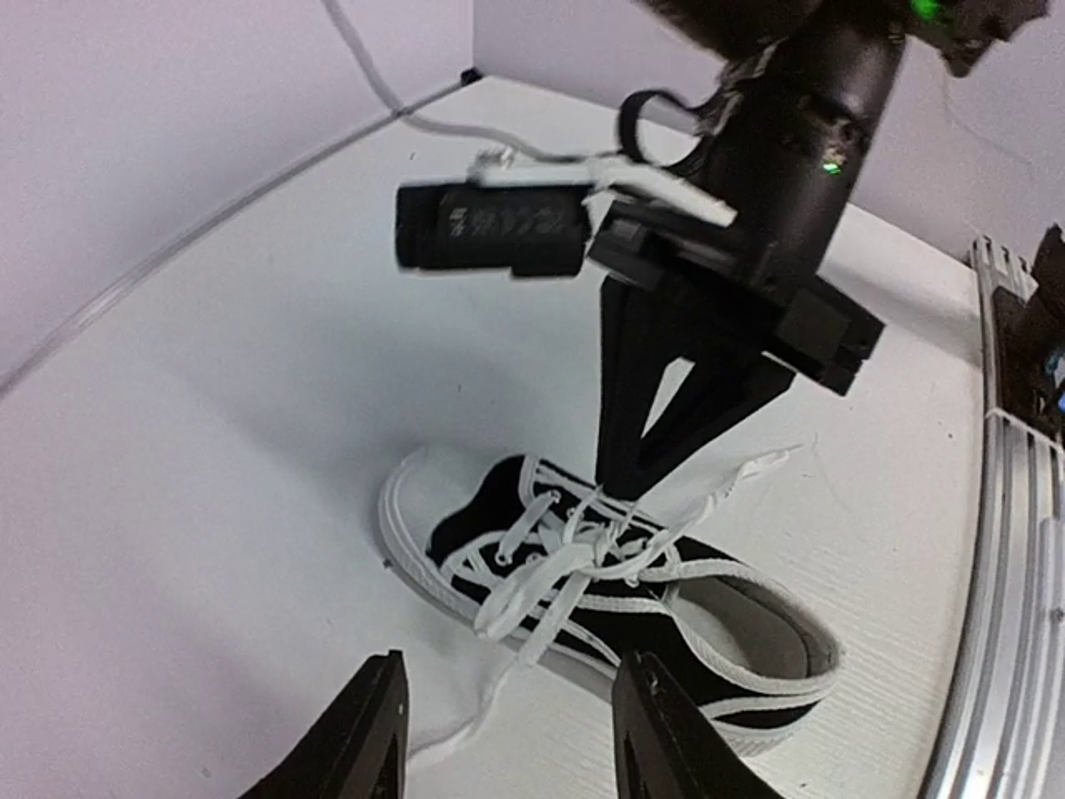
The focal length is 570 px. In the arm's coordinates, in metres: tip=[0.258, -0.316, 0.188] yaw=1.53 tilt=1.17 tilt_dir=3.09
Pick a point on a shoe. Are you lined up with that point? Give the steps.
Shoe: pixel (556, 566)
Spot straight below the gripper: (505, 753)
Error right in the picture ≈ 0.017 m
Error up in the picture ≈ 0.065 m
Picture right, in the arm's axes = (cos(yaw), sin(yaw)) = (cos(1.53), sin(1.53)) = (0.041, 0.999)
Picture up, in the arm's axes = (-sin(yaw), cos(yaw)) = (-0.999, 0.041)
Move = error right * picture right + error up * picture up = 0.017 * (0.041, 0.999) + 0.065 * (-0.999, 0.041) = (-0.064, 0.020) m
Target = tip + move = (0.258, -0.316) + (-0.064, 0.020) = (0.194, -0.296) m
Distance to move = sqrt((-0.064)^2 + 0.020^2) = 0.067 m
Lined up (within 0.02 m)? 0.067 >= 0.02, so no
